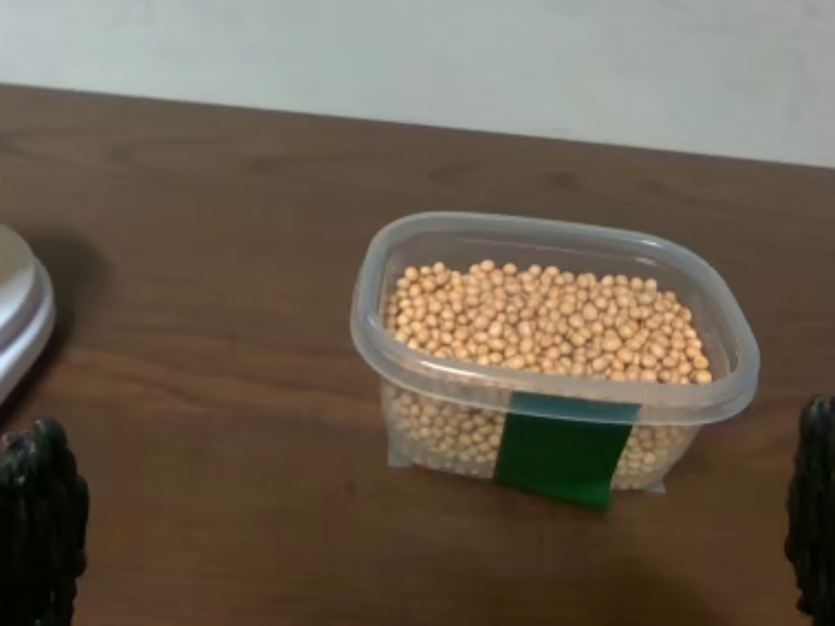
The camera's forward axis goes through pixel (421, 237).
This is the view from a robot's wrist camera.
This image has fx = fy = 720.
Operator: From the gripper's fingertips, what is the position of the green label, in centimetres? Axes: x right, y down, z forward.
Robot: (5.4, 5.3, 18.6)
